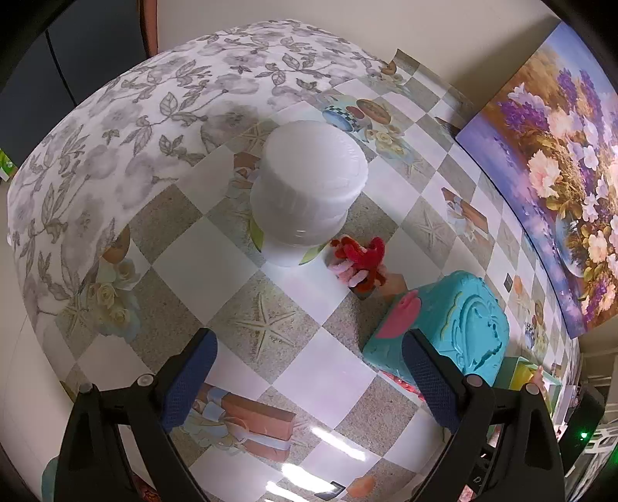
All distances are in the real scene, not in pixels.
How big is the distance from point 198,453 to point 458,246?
0.334m

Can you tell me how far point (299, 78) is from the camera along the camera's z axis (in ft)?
0.833

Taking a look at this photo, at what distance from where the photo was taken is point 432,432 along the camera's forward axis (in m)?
0.176

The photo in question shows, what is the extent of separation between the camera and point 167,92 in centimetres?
20.7

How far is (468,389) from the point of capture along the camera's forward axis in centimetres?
6.0

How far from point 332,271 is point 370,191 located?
0.096m

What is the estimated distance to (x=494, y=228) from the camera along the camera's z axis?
0.264m

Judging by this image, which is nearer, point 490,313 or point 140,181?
point 490,313

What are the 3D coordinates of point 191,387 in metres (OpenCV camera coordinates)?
(-0.047, 0.049, 0.077)

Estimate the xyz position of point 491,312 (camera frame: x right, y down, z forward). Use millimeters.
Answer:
(120, 31, 119)

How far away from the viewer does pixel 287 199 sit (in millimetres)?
97

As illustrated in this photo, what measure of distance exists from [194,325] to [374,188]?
20.7 cm

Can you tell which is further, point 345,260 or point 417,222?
point 417,222

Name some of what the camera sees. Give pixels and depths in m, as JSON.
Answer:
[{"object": "turquoise plastic box", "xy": [455, 332], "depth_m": 0.109}, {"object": "white bottle cap", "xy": [309, 185], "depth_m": 0.092}]

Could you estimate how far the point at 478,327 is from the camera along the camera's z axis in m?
0.112

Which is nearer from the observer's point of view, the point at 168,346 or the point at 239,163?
the point at 168,346

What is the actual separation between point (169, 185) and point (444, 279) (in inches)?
9.14

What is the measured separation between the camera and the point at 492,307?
0.396 ft
